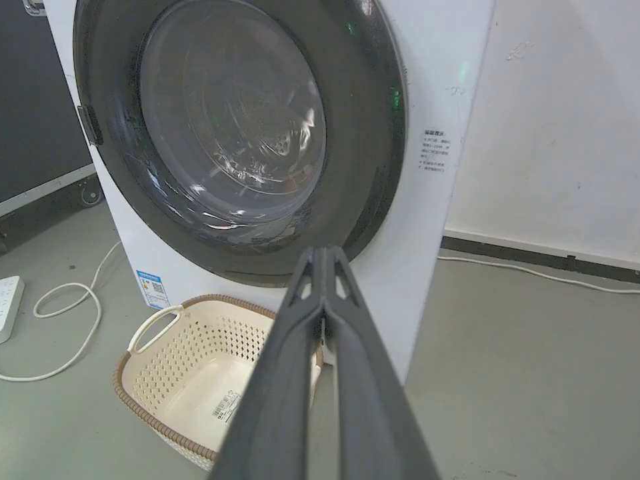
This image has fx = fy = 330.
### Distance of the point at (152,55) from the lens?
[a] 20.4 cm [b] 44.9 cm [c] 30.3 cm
[b] 44.9 cm

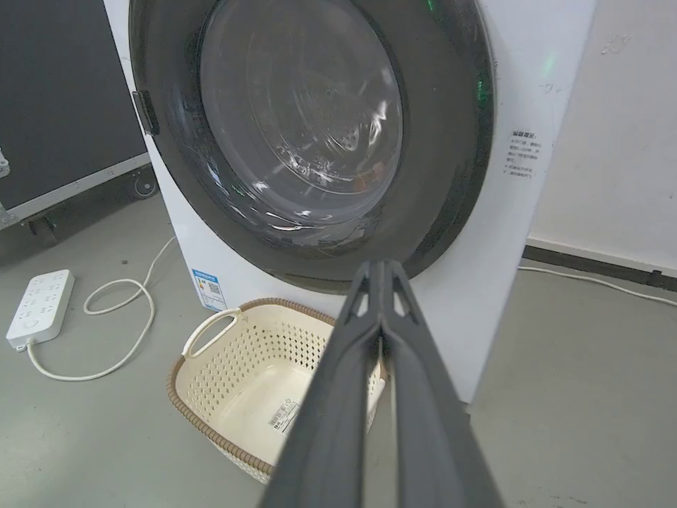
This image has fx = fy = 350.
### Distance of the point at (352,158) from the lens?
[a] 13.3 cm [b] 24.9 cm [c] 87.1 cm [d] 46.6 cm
[d] 46.6 cm

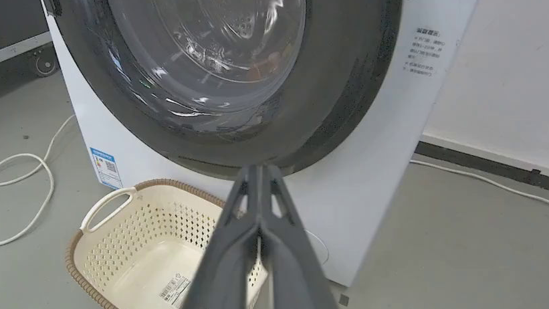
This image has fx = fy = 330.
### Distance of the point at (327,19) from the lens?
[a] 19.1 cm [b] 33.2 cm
[b] 33.2 cm

